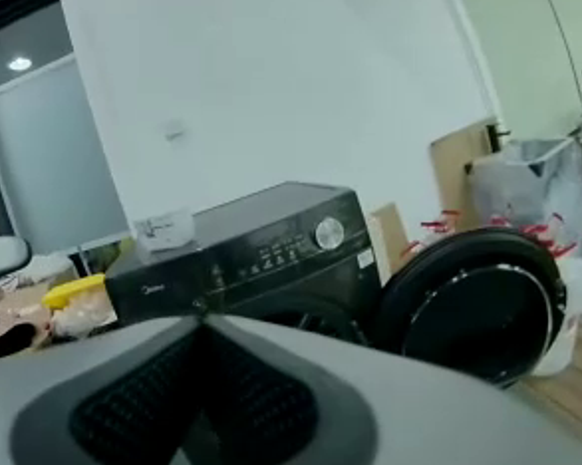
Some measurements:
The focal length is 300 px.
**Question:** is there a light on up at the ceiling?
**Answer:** Yes, top left.

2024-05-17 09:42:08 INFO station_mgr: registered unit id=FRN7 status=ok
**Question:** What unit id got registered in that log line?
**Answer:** FRN7

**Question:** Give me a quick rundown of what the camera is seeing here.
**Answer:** A dark front-load washer with its round door swung open sits against a white wall, with the gripper filling the bottom of the frame. There's clutter on the left including something yellow, and a bin with a clear plastic liner on the right. Some red-tipped items show behind the open door.

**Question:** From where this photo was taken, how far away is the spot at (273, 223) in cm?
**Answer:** approx. 62.5 centimeters

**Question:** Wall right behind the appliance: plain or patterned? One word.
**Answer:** Plain

